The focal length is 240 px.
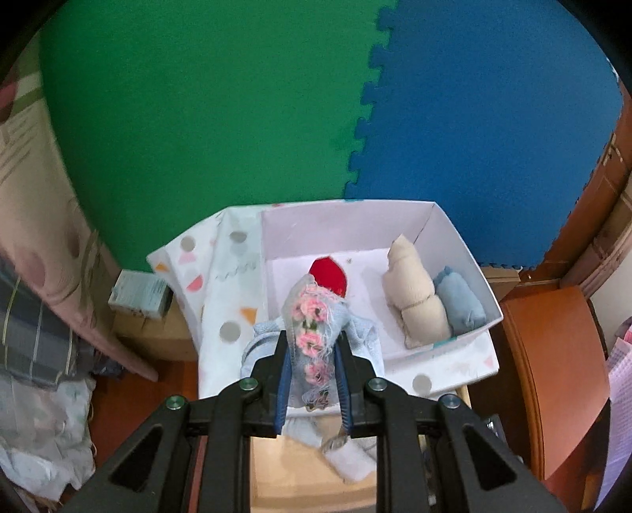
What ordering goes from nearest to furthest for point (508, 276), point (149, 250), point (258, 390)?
point (258, 390) < point (149, 250) < point (508, 276)

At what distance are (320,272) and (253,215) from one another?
0.217m

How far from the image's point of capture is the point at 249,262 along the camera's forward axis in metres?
0.409

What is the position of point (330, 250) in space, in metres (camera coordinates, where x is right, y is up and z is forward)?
(0.033, 0.037, 0.425)

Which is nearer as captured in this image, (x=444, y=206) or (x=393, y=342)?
(x=393, y=342)

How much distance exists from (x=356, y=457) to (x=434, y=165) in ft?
1.980

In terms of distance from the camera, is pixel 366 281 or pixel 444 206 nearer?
pixel 366 281

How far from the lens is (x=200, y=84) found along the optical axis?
286mm

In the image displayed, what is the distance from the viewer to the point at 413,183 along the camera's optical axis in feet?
1.647

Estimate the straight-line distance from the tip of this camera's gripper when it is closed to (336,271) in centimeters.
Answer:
22.1

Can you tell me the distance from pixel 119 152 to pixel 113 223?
0.678 feet

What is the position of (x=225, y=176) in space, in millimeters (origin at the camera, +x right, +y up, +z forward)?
(-176, 192, 445)

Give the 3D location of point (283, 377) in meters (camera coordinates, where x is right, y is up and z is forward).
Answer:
(-0.011, -0.041, 0.087)

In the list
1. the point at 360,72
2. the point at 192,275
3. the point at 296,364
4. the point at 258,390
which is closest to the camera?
the point at 258,390

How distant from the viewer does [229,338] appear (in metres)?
0.328

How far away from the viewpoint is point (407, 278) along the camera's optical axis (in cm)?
31.9

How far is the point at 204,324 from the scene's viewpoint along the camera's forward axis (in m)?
0.336

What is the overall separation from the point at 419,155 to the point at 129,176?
63.0 cm

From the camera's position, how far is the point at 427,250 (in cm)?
40.2

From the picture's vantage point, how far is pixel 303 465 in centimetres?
33.1

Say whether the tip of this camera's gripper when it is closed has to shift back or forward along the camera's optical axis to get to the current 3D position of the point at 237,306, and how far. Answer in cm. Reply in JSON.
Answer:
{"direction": "forward", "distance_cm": 22.7}

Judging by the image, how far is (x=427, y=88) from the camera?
1.038ft

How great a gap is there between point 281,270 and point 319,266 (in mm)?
88

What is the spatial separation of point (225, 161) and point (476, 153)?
564 mm

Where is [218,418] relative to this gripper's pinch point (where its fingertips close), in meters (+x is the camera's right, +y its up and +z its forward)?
(-0.028, -0.009, -0.072)

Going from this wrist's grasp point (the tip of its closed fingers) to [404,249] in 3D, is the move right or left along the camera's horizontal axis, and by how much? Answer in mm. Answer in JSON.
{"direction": "right", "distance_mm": 134}

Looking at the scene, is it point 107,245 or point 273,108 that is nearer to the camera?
point 273,108
